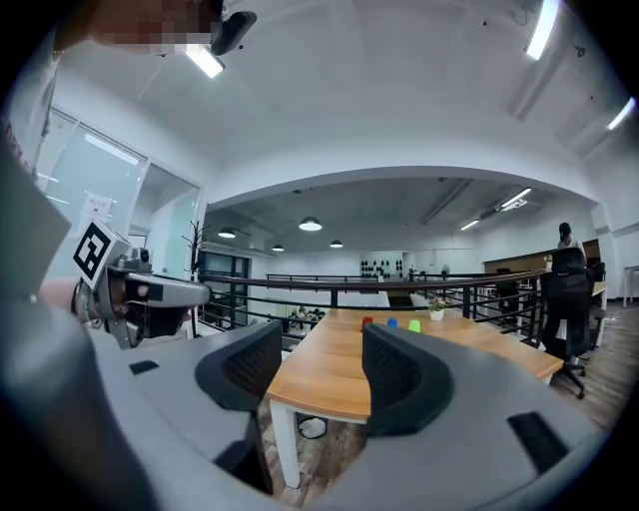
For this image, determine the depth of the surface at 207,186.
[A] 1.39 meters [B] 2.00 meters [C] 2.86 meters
B
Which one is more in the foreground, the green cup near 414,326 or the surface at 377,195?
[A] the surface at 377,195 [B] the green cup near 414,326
B
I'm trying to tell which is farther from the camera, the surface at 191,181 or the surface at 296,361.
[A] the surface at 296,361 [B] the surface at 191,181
B
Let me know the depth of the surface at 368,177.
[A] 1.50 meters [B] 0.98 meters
A
